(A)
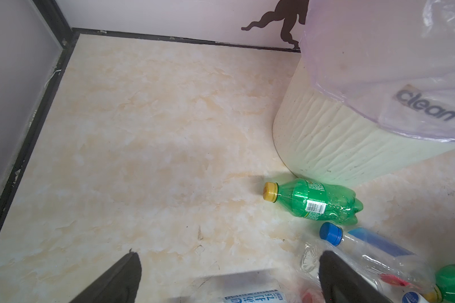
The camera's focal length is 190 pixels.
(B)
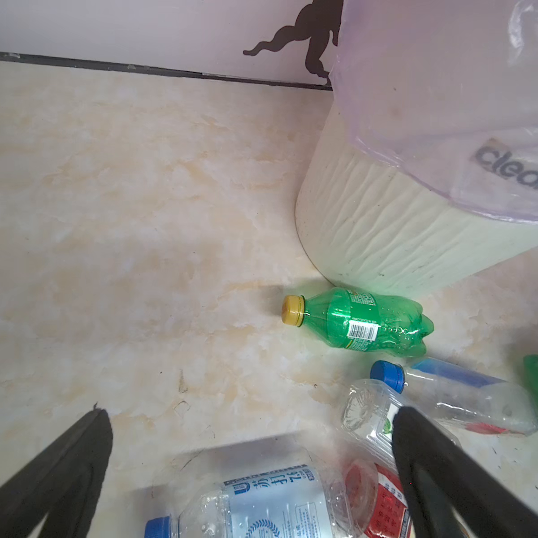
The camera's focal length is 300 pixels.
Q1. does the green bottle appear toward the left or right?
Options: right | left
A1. right

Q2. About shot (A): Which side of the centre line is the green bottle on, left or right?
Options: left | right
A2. right

